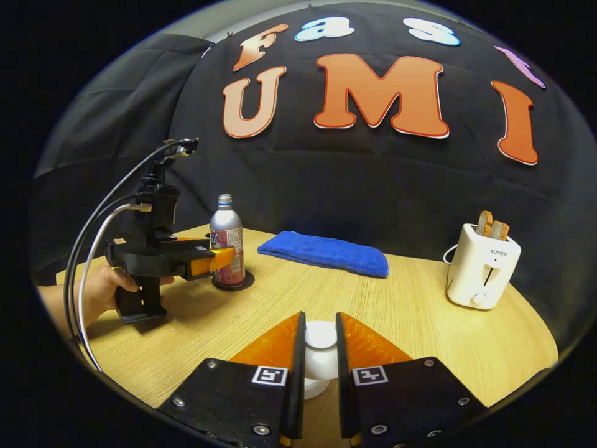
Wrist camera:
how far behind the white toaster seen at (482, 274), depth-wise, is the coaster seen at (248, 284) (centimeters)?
18.5 centimetres

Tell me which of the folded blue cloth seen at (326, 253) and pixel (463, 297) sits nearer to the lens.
pixel (463, 297)

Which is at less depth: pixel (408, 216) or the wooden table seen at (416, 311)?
the wooden table seen at (416, 311)

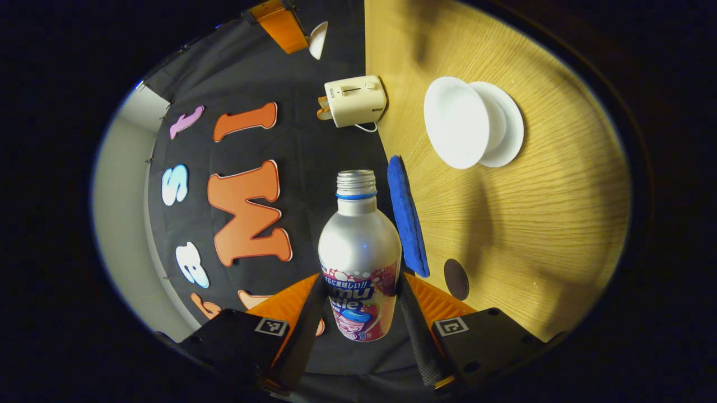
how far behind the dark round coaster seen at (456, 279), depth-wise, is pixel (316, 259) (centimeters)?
29.1 centimetres

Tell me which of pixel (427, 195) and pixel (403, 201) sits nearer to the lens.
pixel (427, 195)

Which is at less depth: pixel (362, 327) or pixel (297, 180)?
pixel (362, 327)

